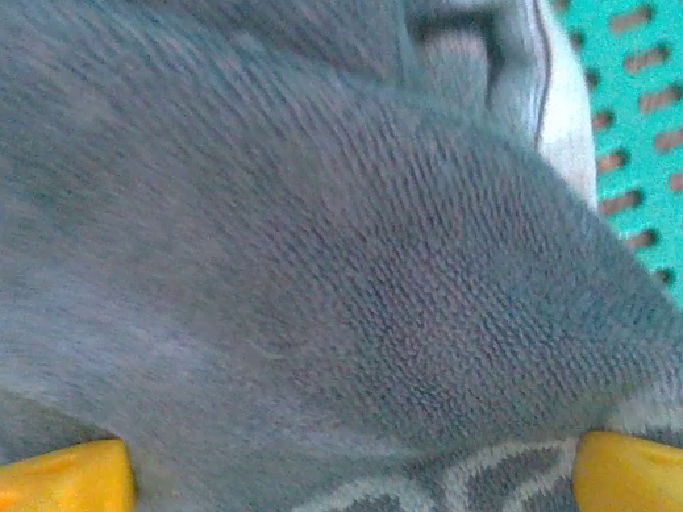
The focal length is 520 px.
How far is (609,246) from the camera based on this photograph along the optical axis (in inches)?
3.04

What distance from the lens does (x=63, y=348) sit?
8.1cm

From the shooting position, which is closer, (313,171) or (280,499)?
(313,171)

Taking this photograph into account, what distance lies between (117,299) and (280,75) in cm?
4.1

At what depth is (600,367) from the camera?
7.8cm

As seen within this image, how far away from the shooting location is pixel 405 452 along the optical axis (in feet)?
0.27

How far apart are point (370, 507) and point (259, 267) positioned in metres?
0.05

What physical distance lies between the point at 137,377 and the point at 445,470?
0.05 m

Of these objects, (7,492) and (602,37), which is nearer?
(7,492)

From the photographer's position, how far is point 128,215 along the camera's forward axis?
0.07 metres

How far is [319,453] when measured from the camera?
8.6cm

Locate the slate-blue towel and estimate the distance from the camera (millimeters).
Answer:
(321, 253), 74 millimeters

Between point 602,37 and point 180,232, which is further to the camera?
point 602,37

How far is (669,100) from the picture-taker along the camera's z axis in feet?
0.36

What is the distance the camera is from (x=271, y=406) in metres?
0.08

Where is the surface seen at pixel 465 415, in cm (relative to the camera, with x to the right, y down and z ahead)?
(1.9, 2.5, 7.9)

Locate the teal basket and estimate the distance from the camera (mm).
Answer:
(677, 108), 109 mm

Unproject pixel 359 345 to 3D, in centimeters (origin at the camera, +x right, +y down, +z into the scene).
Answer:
(0.3, 1.3, 7.6)

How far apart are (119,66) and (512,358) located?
6.8 centimetres
